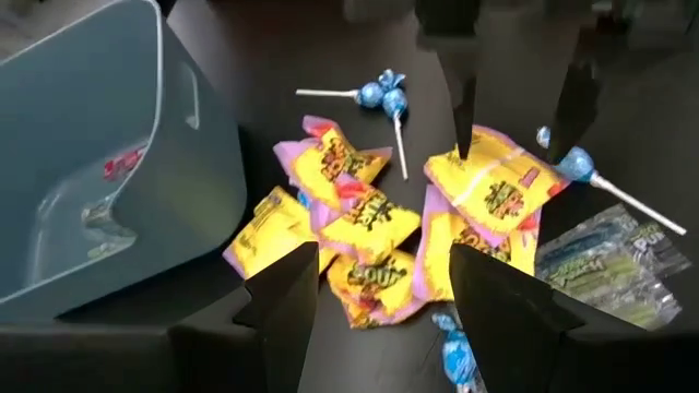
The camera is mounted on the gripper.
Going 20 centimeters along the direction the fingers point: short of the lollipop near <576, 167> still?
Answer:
No.
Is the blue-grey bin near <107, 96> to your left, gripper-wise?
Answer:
Yes.
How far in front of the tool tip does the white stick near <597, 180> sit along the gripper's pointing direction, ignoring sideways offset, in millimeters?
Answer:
119 millimeters.
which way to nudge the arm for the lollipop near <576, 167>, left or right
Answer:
Right.
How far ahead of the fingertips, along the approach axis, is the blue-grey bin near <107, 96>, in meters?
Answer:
0.241 meters.
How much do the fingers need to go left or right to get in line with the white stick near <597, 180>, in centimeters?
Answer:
Right: 14.6 centimeters.
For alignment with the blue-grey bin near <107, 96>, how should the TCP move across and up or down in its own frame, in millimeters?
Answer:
Left: 239 millimeters; up: 35 millimeters.
